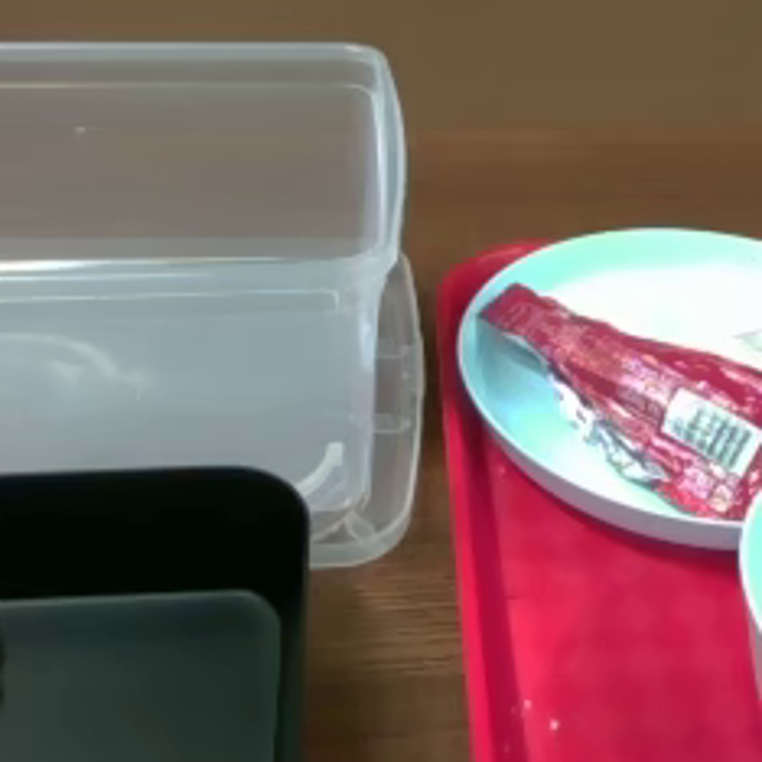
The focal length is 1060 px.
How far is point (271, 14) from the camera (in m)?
0.589
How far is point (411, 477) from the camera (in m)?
0.347
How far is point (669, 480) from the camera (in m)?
0.348
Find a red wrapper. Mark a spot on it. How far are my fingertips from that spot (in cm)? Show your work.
Where the fingertips would meet: pixel (491, 619), depth ~ 9.5 cm
Red wrapper: pixel (708, 424), depth ~ 34.9 cm
Ahead = object depth - fingertip depth = 34.9 - 9.5 = 25.4 cm
Right of the fingertips ~ 6.9 cm
Down from the fingertips ~ 2.5 cm
Straight-line distance = sqrt(ahead**2 + right**2 + down**2) = sqrt(25.4**2 + 6.9**2 + 2.5**2) = 26.4 cm
